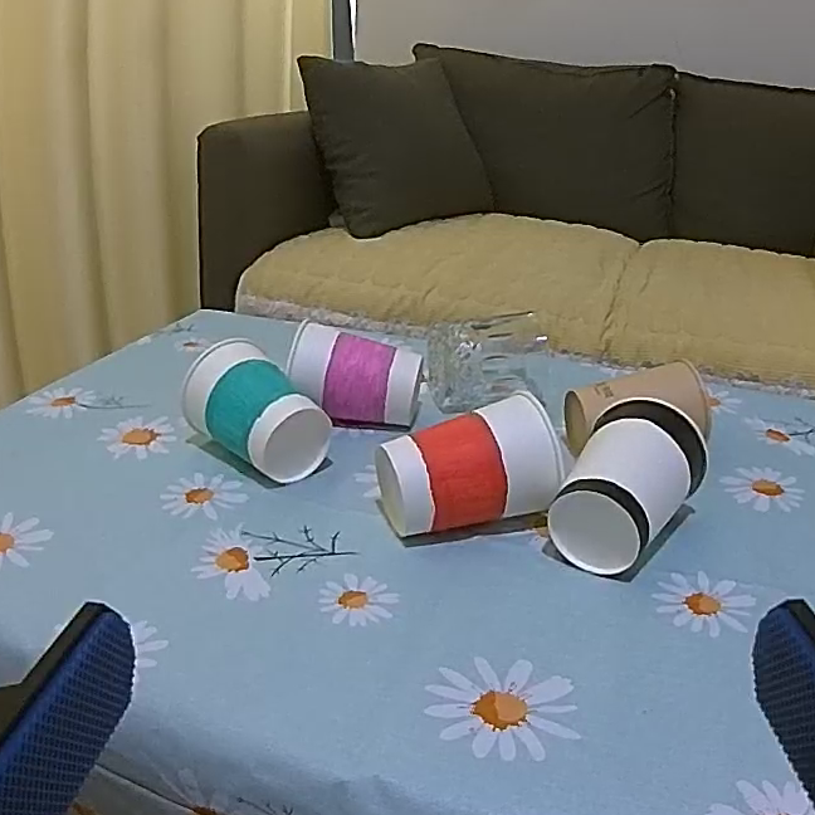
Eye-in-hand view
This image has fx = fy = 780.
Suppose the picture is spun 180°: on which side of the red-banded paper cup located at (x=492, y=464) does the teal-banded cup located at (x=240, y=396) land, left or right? right
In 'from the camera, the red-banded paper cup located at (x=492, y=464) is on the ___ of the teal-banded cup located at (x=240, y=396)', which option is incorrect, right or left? left
